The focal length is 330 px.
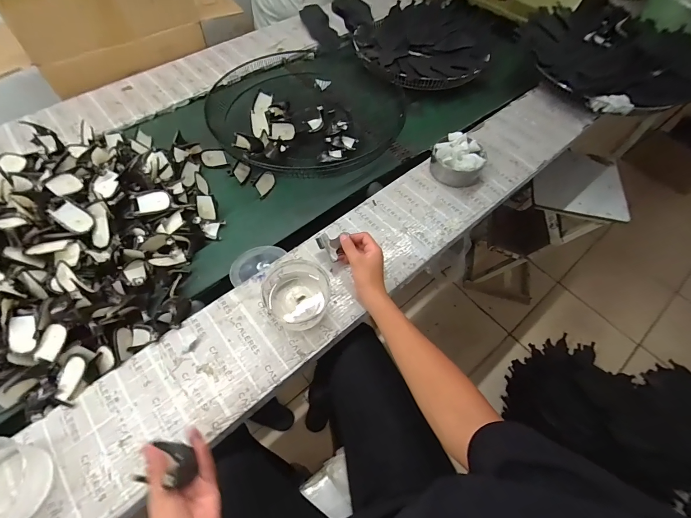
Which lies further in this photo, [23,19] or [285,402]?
[285,402]

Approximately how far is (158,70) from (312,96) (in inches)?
19.63

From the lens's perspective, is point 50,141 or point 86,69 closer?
point 50,141

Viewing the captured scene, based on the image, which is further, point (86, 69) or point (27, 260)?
point (86, 69)

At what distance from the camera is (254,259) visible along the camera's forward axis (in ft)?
2.21

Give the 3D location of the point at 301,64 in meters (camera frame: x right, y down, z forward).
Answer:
(-0.144, -0.629, 1.076)

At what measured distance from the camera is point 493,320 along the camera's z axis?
1.57m

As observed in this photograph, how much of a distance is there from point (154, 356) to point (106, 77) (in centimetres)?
88.4

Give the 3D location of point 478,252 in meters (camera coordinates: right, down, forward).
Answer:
(0.674, -0.031, 1.685)

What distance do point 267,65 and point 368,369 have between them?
3.169 ft

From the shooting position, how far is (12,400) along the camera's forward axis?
20.51 inches

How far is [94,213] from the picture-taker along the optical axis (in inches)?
25.66

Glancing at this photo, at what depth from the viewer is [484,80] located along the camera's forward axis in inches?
43.52

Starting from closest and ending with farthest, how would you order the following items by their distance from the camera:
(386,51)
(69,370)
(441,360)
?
(441,360), (69,370), (386,51)

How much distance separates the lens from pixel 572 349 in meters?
1.36

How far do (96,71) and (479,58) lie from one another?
1.20 m

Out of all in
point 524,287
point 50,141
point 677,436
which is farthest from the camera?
point 524,287

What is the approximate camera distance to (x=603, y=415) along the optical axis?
3.716ft

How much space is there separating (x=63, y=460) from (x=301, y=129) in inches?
30.94

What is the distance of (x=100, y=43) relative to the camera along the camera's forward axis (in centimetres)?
90.3

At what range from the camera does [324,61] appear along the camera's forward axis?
1.07 meters

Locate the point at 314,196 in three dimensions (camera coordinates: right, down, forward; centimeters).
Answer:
(-7.3, -14.5, 76.9)

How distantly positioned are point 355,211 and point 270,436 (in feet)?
3.29
